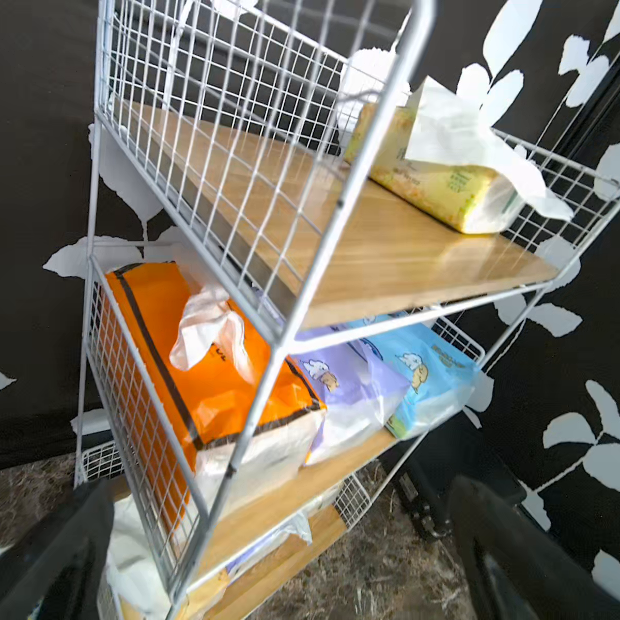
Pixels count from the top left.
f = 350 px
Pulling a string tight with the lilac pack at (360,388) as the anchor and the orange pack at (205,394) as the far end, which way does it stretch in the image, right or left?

Left.

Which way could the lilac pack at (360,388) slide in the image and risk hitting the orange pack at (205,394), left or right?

Left.

